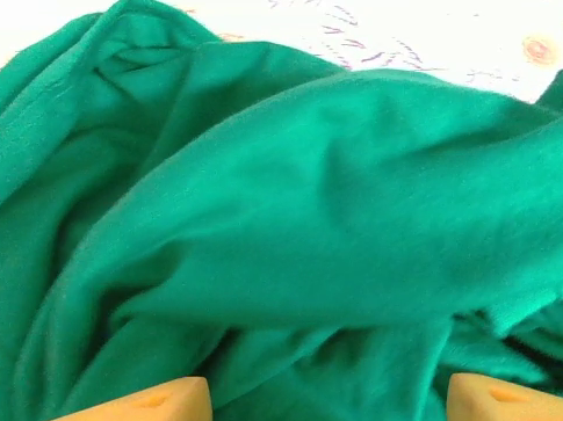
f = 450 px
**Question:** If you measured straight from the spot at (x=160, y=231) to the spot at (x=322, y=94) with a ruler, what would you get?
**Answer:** I get 56 millimeters.

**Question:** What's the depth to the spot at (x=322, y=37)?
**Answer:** About 279 millimeters from the camera.

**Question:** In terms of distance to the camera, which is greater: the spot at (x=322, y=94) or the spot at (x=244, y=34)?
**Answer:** The spot at (x=244, y=34) is the more distant one.

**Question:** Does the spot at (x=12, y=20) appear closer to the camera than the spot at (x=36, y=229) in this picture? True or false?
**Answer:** false

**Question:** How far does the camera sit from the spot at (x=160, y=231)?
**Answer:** 123 millimeters from the camera.

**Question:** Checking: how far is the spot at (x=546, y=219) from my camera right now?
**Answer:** About 98 millimeters.

